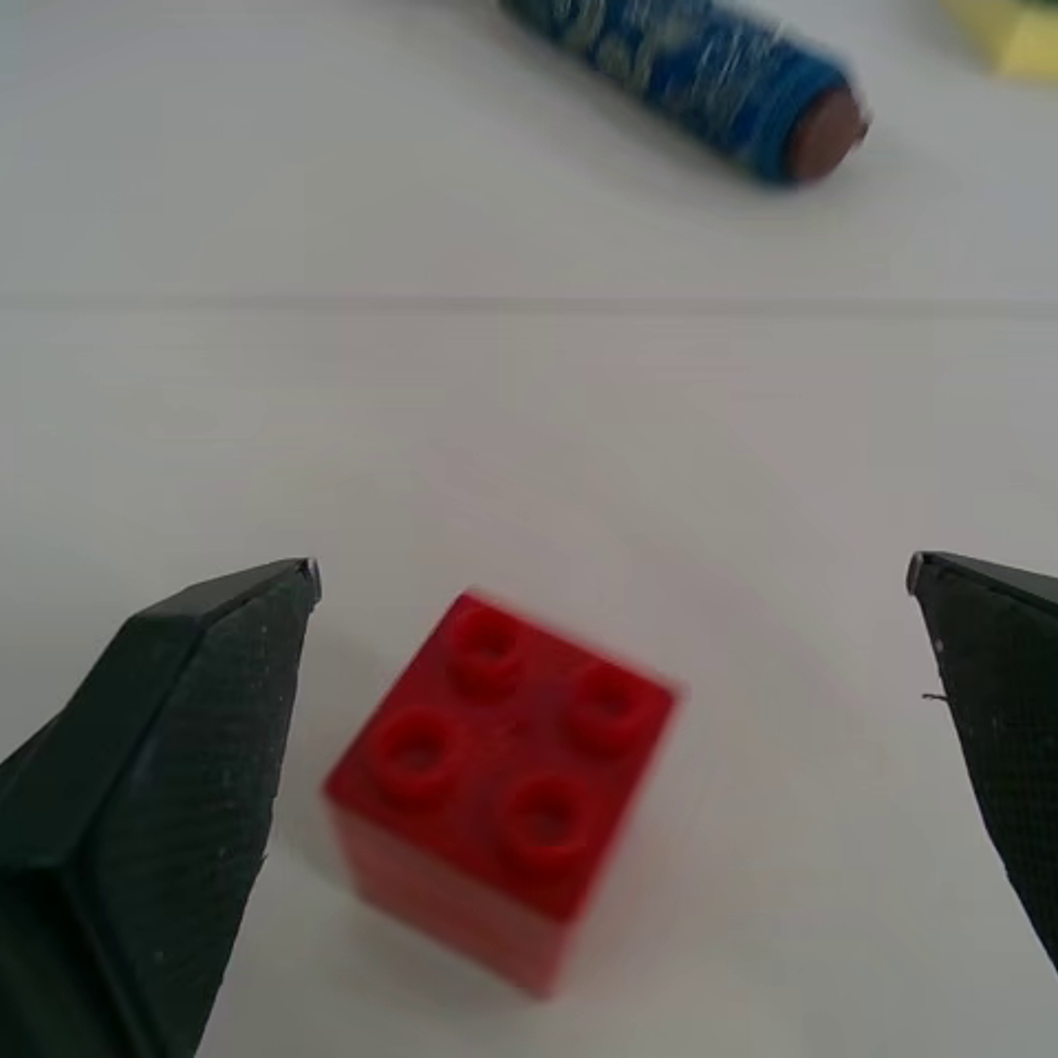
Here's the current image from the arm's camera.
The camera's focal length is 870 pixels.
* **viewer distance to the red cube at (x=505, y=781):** 0.10 m
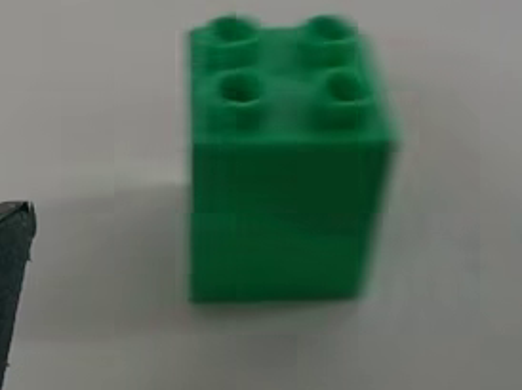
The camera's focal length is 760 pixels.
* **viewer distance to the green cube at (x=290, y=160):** 0.12 m
